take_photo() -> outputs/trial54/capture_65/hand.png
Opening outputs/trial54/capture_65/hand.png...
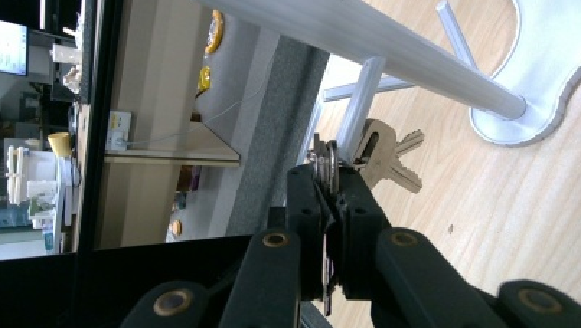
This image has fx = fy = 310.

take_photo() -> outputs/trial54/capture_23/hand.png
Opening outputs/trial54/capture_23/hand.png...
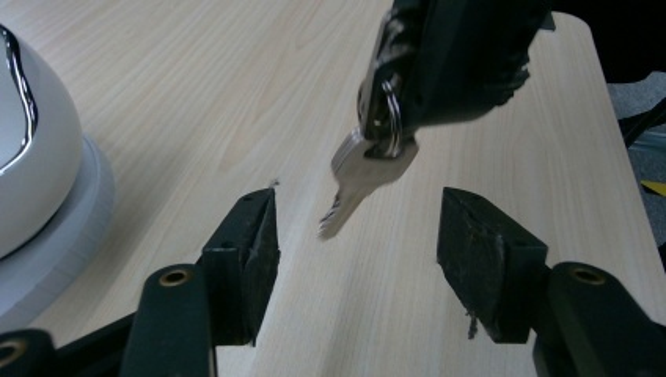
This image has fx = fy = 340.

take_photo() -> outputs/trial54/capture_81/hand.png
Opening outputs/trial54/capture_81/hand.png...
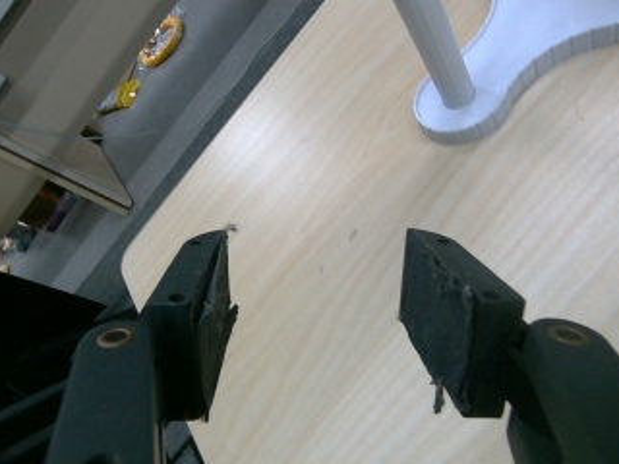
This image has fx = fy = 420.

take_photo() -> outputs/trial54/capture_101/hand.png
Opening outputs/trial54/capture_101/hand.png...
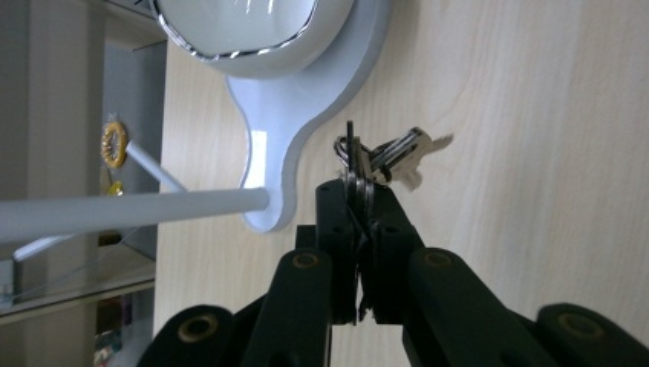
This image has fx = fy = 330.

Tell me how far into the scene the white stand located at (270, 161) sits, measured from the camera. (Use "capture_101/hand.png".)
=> Roughly 0.29 m from the viewpoint.
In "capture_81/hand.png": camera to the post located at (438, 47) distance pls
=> It's about 0.24 m away.
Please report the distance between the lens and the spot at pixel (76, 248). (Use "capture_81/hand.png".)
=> 1.98 m, roughly.
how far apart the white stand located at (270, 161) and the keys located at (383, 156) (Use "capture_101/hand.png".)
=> approx 0.18 m
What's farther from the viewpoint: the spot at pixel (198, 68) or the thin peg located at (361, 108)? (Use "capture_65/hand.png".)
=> That would be the spot at pixel (198, 68).
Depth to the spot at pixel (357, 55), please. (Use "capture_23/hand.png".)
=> I'd say 0.31 m.
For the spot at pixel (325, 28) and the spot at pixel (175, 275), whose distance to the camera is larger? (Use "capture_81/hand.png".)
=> The spot at pixel (325, 28) is farther.
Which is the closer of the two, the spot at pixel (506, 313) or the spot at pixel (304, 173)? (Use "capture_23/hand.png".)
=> The closer one is the spot at pixel (506, 313).
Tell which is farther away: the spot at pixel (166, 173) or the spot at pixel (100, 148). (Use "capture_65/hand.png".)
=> The spot at pixel (166, 173) is the farther one.
